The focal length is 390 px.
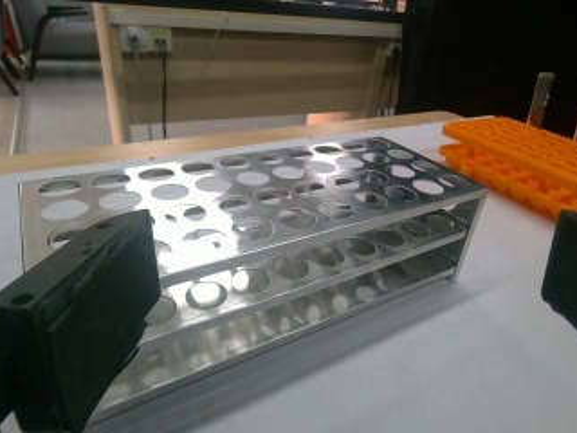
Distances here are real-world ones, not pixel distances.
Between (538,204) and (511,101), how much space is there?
3.627 feet

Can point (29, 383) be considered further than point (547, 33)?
No

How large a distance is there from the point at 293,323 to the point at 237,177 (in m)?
0.087

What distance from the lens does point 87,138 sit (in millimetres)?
2307

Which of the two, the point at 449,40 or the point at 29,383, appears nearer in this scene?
the point at 29,383

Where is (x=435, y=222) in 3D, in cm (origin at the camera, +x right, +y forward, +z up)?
(9.2, 23.9, -0.4)

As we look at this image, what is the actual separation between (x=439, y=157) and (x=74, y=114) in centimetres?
275.8

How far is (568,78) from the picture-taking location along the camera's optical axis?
43.32 inches

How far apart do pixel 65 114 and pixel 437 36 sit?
235.5 centimetres

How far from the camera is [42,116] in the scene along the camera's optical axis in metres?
2.578

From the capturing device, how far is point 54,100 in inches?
114.65

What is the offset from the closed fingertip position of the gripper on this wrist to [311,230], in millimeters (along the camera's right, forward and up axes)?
(-5, 73, -4)

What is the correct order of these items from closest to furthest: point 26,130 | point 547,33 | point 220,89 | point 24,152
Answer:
1. point 547,33
2. point 220,89
3. point 24,152
4. point 26,130

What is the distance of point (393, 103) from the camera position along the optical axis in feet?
6.305

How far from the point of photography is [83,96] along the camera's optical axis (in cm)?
306.2

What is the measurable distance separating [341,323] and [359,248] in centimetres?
5.1

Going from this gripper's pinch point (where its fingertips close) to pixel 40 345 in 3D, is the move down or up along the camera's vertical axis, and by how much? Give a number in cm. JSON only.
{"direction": "down", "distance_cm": 1.6}

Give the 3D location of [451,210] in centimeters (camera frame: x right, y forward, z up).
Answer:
(10.8, 25.3, 0.4)

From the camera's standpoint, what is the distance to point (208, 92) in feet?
5.299

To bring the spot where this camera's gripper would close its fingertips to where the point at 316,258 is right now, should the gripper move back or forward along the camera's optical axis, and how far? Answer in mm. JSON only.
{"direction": "forward", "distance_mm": 98}

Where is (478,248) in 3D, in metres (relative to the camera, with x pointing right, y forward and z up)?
(0.158, 0.316, -0.026)

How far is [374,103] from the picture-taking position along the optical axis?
194.3 cm

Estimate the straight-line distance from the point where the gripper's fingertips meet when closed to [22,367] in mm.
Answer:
78

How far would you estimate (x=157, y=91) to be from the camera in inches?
59.75

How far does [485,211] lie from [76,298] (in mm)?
383

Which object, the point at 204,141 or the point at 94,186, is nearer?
the point at 94,186

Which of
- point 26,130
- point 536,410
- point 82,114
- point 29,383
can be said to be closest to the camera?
point 29,383
